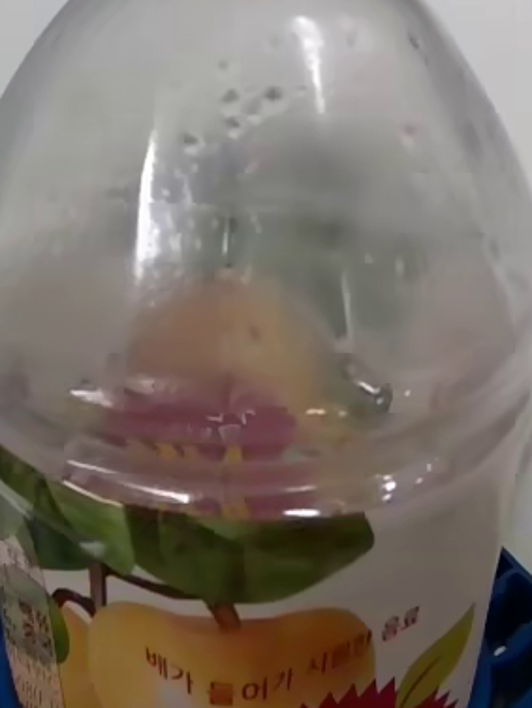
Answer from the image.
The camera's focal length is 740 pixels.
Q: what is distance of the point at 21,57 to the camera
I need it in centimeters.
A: 61.5 centimeters.
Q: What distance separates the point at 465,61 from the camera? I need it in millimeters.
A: 530 millimeters.
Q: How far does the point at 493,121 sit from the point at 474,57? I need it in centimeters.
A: 5.7 centimeters.
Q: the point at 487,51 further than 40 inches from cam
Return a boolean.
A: False
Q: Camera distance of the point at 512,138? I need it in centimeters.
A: 51.1 centimeters.
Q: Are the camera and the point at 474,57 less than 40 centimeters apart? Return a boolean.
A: False
